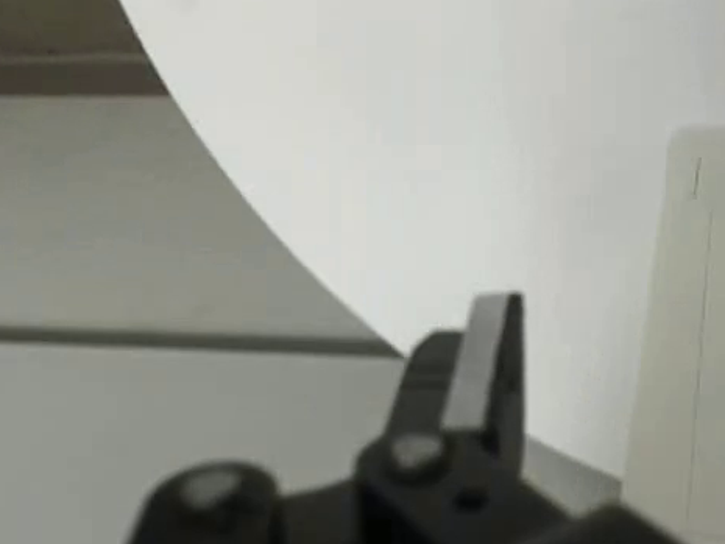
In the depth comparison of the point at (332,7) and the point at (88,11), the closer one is the point at (332,7).
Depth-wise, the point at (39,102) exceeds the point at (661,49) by 1.02 m.
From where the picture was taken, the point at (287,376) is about 1.01 m away.
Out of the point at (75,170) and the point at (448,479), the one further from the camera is the point at (75,170).
